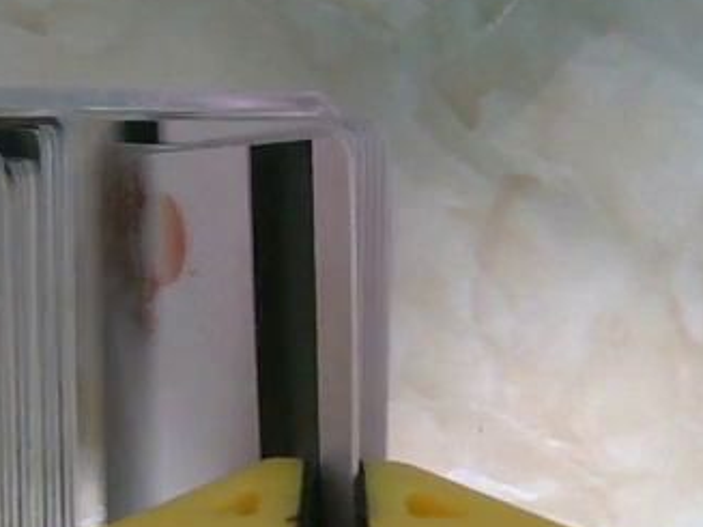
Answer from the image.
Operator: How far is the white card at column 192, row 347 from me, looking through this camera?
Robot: It's roughly 10.2cm from the lens.
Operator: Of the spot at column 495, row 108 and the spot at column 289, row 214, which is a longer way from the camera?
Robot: The spot at column 495, row 108, it's more distant.
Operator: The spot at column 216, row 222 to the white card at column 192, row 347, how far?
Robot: I get 1.5cm.
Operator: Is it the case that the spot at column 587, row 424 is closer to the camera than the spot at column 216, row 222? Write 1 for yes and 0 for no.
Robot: 0
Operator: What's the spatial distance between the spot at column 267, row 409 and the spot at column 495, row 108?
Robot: Estimated: 9.5cm.
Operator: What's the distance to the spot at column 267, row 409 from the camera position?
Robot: Roughly 10.2cm.
